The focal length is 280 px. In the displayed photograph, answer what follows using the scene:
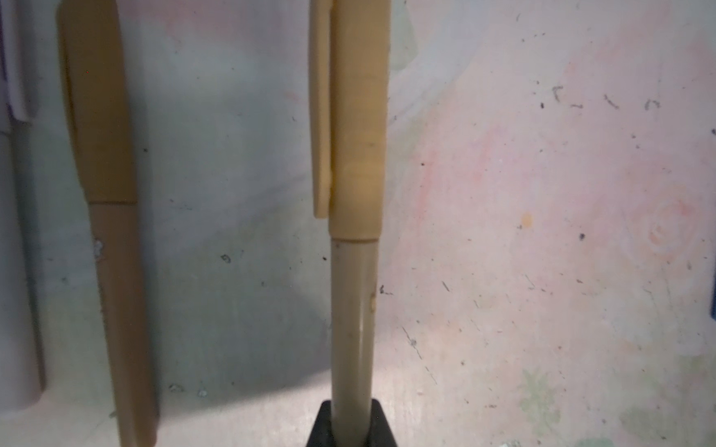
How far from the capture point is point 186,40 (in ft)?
0.322

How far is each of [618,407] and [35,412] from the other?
0.851ft

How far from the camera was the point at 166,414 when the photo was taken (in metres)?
0.093

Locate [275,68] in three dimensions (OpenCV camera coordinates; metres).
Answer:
(-0.030, -0.052, 0.104)

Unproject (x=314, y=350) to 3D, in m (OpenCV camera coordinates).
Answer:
(-0.018, 0.048, 0.106)

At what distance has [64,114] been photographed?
9.0 cm

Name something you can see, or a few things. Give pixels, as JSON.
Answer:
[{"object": "capped gold-brown pen", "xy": [355, 307]}]

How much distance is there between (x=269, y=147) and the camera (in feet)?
0.339

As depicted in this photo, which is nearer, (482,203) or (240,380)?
(240,380)

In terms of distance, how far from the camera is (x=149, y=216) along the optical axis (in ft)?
0.309

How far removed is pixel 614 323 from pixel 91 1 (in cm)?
24.4

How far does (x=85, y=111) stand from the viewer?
0.275 ft

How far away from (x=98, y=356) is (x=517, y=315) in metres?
0.171

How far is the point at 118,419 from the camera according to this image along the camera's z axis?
3.34 inches

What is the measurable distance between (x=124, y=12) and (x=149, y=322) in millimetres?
97

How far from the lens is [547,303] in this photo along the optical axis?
5.21 inches
